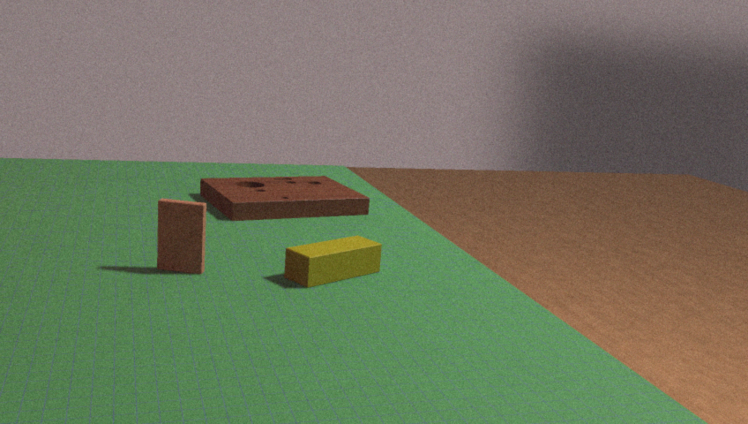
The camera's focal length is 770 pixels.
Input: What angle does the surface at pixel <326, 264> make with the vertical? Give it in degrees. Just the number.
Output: 0
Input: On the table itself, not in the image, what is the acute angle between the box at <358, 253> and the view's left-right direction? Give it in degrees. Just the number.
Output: 44
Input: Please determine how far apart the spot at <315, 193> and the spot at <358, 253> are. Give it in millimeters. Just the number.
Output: 248
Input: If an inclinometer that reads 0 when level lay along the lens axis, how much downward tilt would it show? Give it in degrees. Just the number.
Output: 13
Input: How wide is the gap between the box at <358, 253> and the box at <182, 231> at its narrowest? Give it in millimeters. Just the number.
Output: 69
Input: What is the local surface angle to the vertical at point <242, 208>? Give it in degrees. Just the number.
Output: 0
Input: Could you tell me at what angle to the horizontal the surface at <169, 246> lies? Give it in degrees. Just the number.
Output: 90
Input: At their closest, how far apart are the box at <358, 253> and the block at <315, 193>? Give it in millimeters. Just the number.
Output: 168
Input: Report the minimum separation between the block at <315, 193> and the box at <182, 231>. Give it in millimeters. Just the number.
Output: 176
